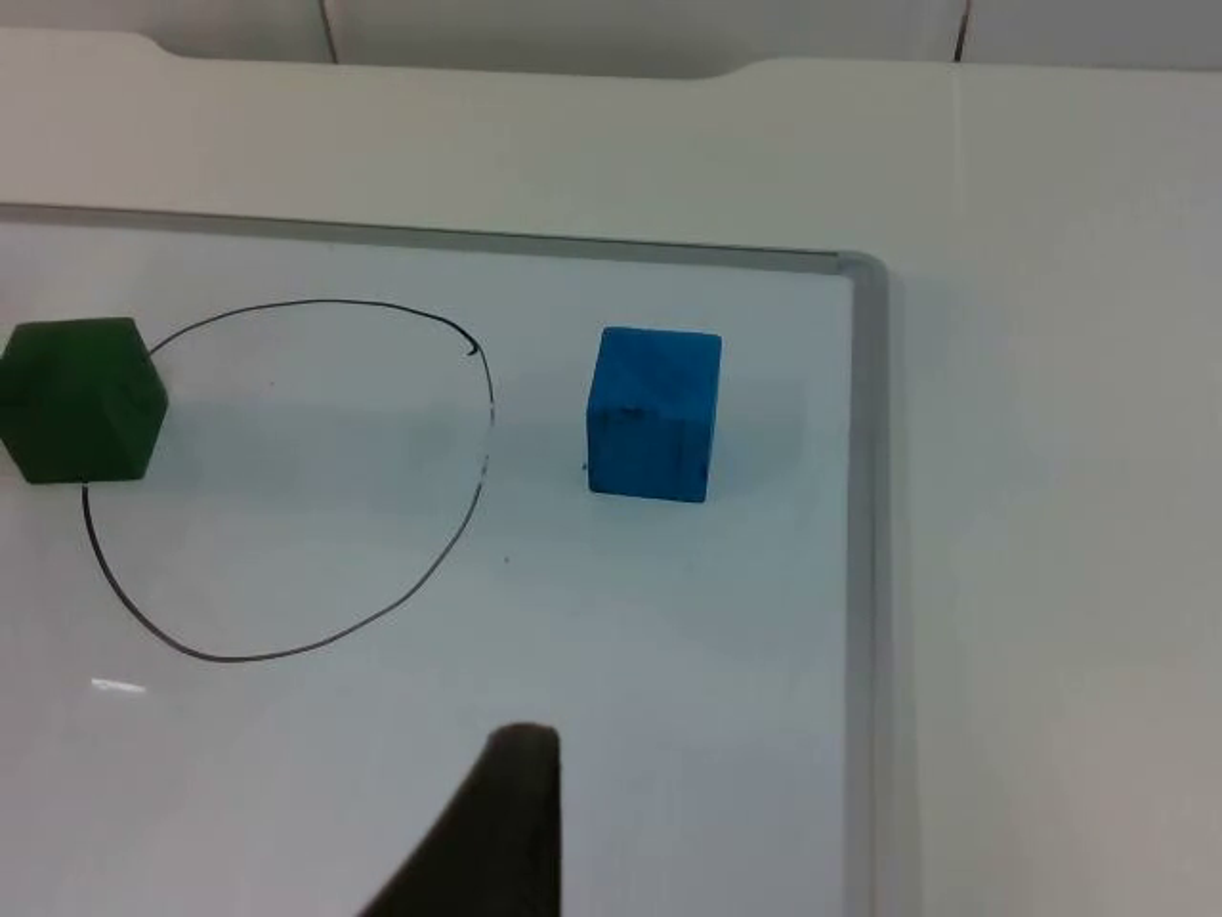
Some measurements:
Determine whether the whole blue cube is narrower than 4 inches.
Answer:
yes
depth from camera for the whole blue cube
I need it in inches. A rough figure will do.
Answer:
17 inches
